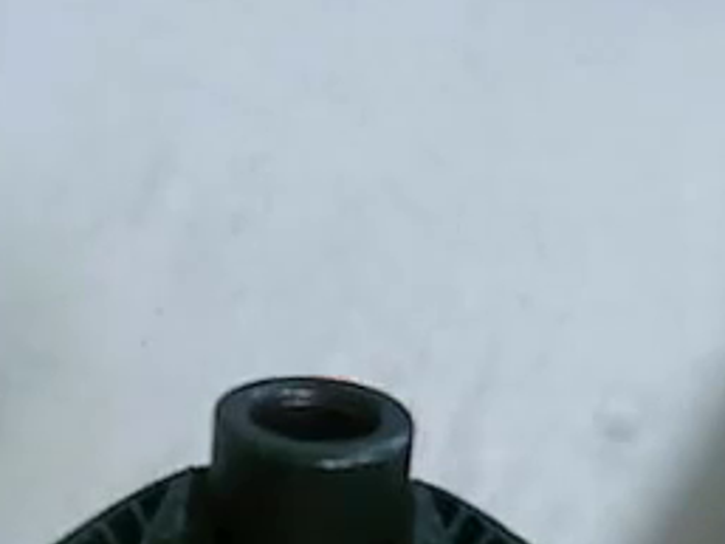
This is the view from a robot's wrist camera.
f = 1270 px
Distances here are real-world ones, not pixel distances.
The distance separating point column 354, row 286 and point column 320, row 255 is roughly 0.5 inches.
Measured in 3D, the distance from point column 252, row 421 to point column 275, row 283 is 7.6 inches.
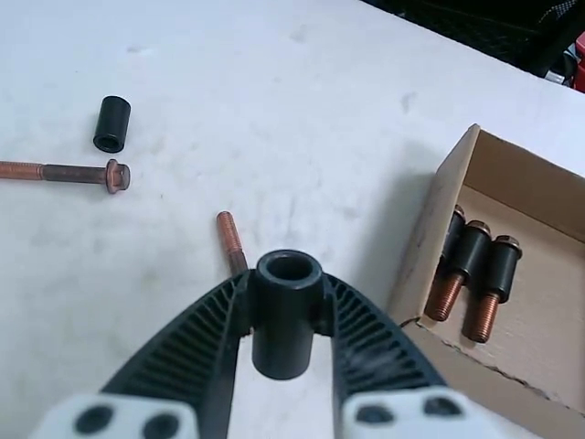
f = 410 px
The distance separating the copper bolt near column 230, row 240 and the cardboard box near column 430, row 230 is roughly 4.5 inches.
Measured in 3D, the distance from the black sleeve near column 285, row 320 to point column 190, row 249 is 5.2 inches.
